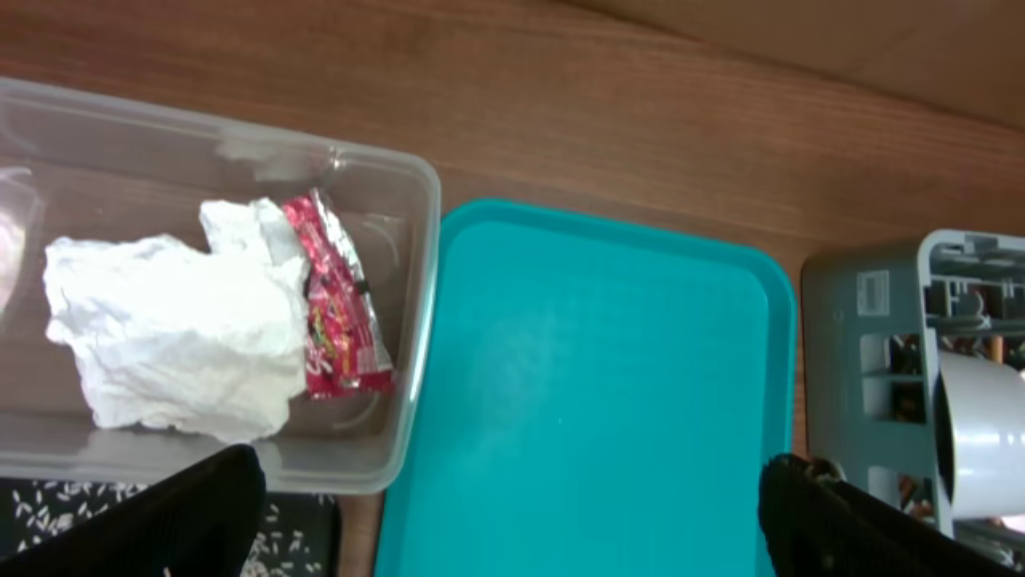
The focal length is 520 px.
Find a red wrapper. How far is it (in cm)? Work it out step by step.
Location: (346, 355)
Edge pixels: (324, 198), (351, 393)
Apparent span = √((351 - 324)² + (393 - 198)²) = 197 px
Actual span ≈ 13.1 cm
Depth = focal length · actual span / apparent span = 520 · 13.1 / 197 = 34.6 cm
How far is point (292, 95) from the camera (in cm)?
38.5
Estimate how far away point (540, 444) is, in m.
0.384
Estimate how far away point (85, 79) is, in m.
0.359
